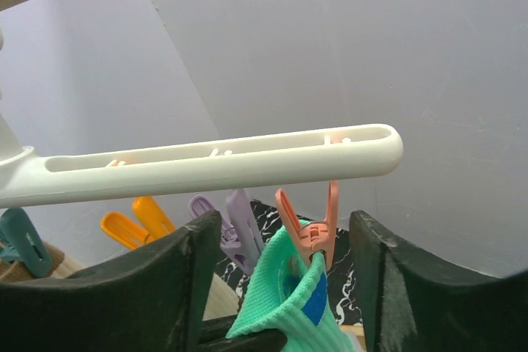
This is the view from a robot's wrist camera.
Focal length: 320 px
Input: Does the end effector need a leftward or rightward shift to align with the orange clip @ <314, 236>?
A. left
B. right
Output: B
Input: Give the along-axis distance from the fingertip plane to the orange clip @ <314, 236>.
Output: 0.7 cm
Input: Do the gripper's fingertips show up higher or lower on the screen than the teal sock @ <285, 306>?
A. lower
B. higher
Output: B
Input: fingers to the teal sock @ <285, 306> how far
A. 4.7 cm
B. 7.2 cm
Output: A
